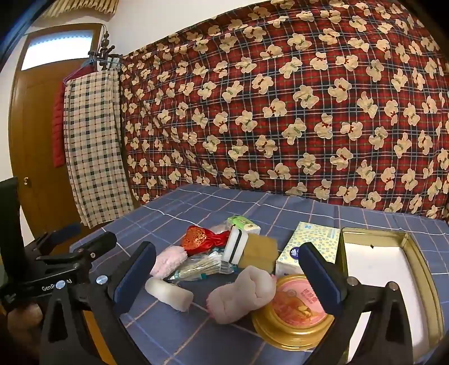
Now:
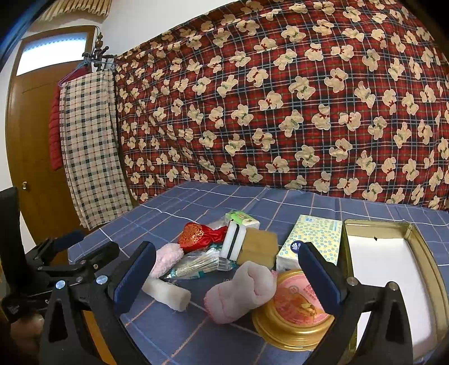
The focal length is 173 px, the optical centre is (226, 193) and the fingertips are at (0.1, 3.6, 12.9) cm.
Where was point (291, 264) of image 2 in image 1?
[290, 269]
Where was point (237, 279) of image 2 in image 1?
[239, 282]
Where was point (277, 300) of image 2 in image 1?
[276, 303]
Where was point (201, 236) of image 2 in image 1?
[204, 240]
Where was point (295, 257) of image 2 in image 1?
[294, 262]
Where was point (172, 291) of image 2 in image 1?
[175, 292]
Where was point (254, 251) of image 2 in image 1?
[255, 256]
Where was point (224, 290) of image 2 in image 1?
[226, 292]
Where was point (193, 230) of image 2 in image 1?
[196, 234]
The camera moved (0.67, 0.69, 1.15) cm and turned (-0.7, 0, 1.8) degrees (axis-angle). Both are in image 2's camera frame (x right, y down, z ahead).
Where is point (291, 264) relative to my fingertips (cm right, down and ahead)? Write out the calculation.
In image 1: (290, 269)
Lens distortion: too large to triangulate
Estimated depth ≈ 22.8 cm
Right of the camera ≈ 9.7 cm
Down from the camera ≈ 10.6 cm
From the fingertips = (right, down, depth) - fingertips = (9.7, 10.6, 22.8) - (0.1, 3.6, 12.9) = (9.6, 7.0, 9.9) cm
If I closed now, would that point be between the fingertips? no
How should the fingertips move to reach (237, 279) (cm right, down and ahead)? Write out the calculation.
In image 1: (239, 282)
Lens distortion: too large to triangulate
Estimated depth ≈ 16.5 cm
Right of the camera ≈ 1.1 cm
Down from the camera ≈ 9.0 cm
From the fingertips = (right, down, depth) - fingertips = (1.1, 9.0, 16.5) - (0.1, 3.6, 12.9) = (1.0, 5.4, 3.6) cm
If I closed now, would that point be between the fingertips? no
